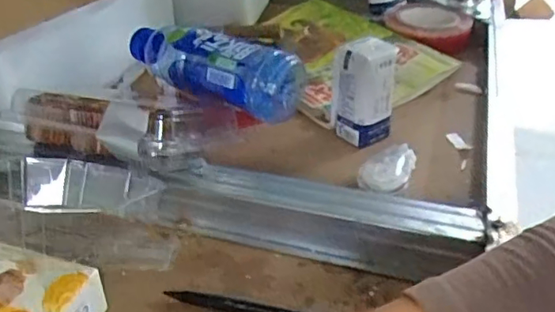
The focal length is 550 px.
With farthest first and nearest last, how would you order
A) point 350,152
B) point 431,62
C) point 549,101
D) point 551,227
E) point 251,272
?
point 549,101, point 431,62, point 350,152, point 251,272, point 551,227

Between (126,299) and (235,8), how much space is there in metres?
0.583

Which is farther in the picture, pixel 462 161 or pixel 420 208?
pixel 462 161

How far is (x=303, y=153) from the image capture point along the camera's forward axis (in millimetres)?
572

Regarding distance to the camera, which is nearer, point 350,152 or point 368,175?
point 368,175

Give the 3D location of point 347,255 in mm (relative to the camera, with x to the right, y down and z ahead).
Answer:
(55, 79, 444)

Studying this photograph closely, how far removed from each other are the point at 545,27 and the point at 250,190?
63.89 inches

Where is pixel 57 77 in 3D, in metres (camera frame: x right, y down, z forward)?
(-0.241, -0.086, 0.584)

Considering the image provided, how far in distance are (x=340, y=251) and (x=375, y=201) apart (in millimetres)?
48

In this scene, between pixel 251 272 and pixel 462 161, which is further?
pixel 462 161

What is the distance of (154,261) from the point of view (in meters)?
0.441

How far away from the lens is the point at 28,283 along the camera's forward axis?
374 mm

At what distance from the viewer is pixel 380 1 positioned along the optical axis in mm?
826

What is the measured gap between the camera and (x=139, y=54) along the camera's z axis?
1.928 feet

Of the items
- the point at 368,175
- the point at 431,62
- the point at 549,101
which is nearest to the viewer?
the point at 368,175

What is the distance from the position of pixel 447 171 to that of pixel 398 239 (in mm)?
154

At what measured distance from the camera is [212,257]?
1.458 feet

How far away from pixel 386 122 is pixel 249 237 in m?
0.198

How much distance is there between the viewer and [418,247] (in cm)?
41.7

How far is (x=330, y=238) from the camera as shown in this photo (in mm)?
442

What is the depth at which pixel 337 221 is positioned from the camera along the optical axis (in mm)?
435

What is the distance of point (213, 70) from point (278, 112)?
7.5cm

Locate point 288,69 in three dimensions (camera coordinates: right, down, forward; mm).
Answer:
(11, -81, 510)
